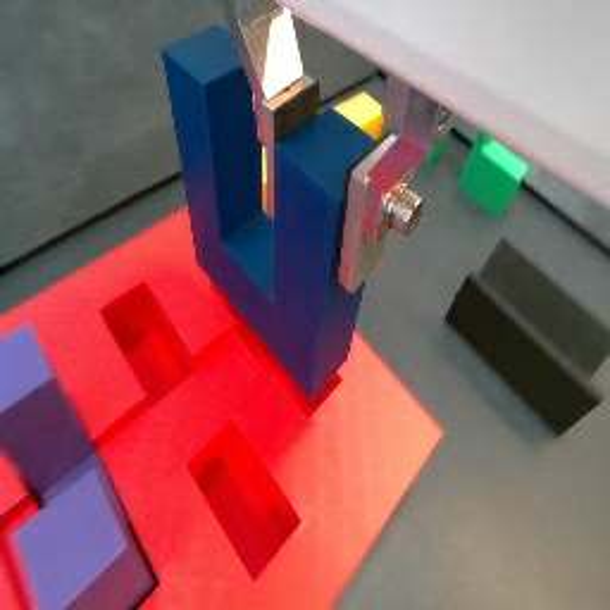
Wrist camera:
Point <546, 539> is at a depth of 27.1 centimeters.
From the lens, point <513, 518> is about 27.5 centimeters away.
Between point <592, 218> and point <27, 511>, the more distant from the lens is point <592, 218>.
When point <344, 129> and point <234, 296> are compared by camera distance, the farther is point <234, 296>.
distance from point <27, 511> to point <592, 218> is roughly 58.1 centimeters
